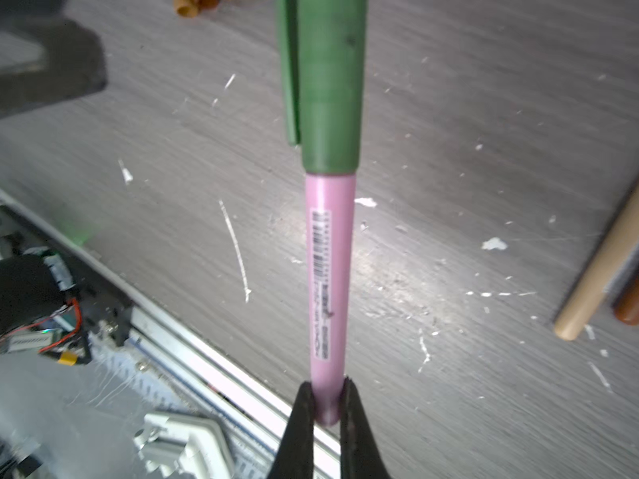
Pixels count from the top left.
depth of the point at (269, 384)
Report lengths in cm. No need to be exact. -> 24 centimetres
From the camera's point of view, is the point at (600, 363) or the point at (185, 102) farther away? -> The point at (185, 102)
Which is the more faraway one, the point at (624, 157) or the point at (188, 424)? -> The point at (188, 424)
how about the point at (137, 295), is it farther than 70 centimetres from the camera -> No
